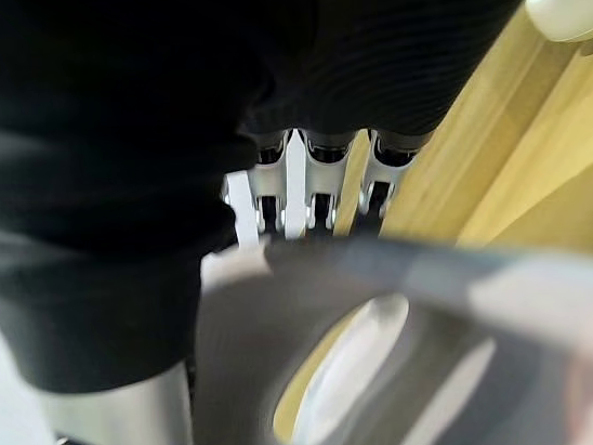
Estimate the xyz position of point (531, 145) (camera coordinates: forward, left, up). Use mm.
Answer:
(139, -99, 32)

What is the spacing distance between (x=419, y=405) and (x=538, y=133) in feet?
0.40

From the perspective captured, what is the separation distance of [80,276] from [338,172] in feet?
0.38

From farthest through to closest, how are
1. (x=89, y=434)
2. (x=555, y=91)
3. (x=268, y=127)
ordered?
(x=555, y=91) > (x=268, y=127) > (x=89, y=434)

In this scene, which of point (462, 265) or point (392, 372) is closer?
point (462, 265)

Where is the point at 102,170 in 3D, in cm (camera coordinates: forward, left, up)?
(4.3, 2.5, 0.7)

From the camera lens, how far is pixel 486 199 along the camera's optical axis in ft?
0.49

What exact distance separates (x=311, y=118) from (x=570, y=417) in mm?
112

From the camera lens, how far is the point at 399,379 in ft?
0.41

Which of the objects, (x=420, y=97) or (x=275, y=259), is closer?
(x=420, y=97)

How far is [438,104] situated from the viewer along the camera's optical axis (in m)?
0.08

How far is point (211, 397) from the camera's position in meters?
0.12

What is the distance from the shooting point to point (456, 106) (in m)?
0.16

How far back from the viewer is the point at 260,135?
0.304ft

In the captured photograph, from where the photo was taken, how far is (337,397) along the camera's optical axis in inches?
5.95

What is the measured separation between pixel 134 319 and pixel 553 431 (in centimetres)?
11.8

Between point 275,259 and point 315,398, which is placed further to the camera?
point 315,398

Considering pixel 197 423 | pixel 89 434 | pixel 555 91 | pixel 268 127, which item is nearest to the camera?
pixel 89 434

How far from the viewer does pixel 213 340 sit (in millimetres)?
120

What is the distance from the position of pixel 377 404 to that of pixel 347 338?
0.04 metres

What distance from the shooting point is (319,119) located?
0.255 feet

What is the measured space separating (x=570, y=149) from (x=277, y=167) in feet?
0.34

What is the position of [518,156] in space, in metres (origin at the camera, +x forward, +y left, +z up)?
(0.144, -0.097, 0.029)
